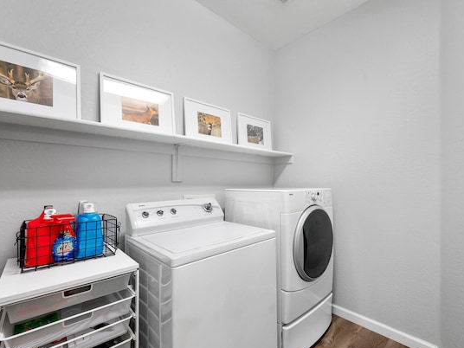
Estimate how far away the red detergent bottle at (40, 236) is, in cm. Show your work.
Edges: (45, 205), (42, 265)
Physical size ≈ 26.5 cm
Size in the image = √((45 − 42)² + (265 − 205)²) = 60 px
Focal length ≈ 220 px
Distance = focal length × physical size ÷ size in the image = 220 × 26.5 ÷ 60 = 97.2 cm
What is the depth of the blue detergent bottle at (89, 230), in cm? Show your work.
Edges: (89, 202), (88, 258)
Physical size ≈ 27.7 cm
Size in the image = √((89 − 88)² + (258 − 202)²) = 56 px
Distance = focal length × physical size ÷ size in the image = 220 × 27.7 ÷ 56 = 108.8 cm
